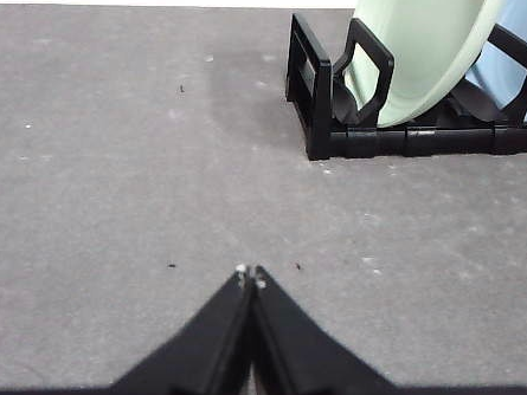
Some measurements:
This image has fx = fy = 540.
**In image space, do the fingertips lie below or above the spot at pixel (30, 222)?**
Below

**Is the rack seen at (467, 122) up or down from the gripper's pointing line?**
Down

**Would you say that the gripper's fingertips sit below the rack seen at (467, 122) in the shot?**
Yes

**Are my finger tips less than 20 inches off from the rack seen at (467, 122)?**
Yes

